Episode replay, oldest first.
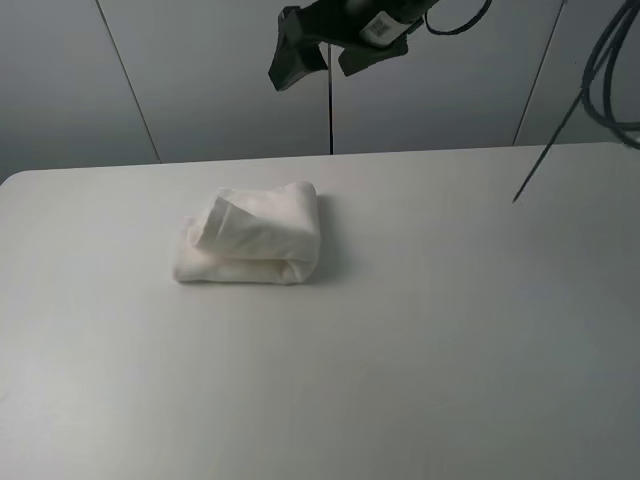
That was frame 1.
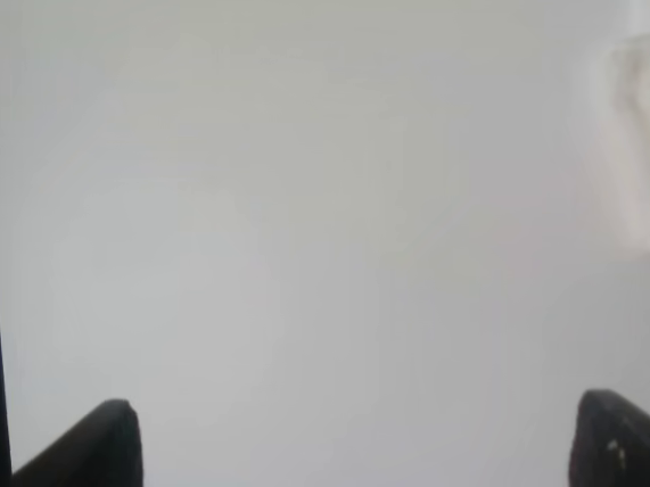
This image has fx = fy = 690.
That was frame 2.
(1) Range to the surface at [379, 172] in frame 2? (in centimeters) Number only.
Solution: 43.0
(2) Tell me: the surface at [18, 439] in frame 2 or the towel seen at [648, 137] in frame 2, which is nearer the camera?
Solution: towel seen at [648, 137] in frame 2
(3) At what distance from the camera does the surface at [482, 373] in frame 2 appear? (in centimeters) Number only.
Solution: 40.7
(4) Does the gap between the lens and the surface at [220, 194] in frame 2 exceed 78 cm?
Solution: nope
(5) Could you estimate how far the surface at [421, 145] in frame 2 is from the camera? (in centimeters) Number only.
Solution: 42.6
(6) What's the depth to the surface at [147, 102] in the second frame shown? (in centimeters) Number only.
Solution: 46.1
